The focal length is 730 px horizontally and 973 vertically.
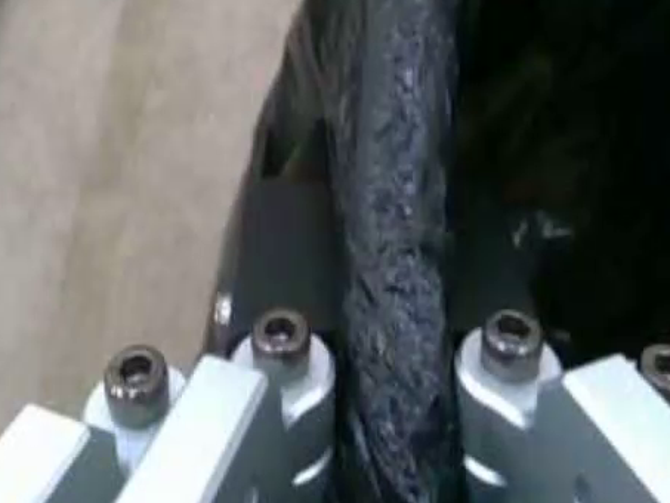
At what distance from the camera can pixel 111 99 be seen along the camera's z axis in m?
0.60

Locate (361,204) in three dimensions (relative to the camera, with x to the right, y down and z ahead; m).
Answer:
(0.004, -0.005, 0.101)

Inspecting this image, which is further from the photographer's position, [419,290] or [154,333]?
[154,333]

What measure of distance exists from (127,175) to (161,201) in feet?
0.12

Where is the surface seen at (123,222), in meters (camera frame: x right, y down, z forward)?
(-0.164, -0.017, 0.554)

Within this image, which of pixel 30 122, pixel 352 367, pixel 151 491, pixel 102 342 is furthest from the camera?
pixel 30 122

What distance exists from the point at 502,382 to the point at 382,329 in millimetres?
16

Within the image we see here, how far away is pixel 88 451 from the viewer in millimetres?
85

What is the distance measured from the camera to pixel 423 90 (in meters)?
0.10

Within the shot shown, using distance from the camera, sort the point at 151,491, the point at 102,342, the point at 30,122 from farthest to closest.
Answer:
1. the point at 30,122
2. the point at 102,342
3. the point at 151,491

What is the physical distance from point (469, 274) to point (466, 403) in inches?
0.65

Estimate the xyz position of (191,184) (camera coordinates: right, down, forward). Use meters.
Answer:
(-0.113, -0.040, 0.565)

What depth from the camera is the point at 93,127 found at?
0.59 meters

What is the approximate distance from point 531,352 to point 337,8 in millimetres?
55

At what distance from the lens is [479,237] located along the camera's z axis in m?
0.11

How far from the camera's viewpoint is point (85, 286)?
53.5 cm

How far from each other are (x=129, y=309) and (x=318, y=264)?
1.461 feet

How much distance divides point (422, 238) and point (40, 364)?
1.555 feet

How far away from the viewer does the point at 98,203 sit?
0.56m

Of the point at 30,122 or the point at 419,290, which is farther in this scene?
the point at 30,122

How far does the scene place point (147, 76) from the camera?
60.9 centimetres

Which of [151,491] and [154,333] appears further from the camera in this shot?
[154,333]

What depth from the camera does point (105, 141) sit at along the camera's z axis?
58.4cm
